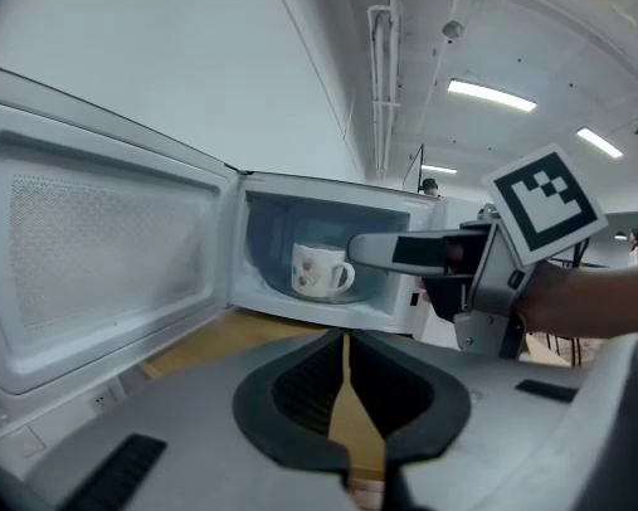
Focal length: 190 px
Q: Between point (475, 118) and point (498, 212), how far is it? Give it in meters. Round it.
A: Around 4.84 m, point to point.
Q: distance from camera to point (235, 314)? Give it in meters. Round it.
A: 0.34 m from the camera.
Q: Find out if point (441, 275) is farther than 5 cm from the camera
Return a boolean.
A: true
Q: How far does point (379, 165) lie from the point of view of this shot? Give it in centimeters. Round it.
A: I'd estimate 438 cm.
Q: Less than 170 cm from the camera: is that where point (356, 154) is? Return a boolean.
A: false
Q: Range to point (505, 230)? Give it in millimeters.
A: Its depth is about 80 mm.
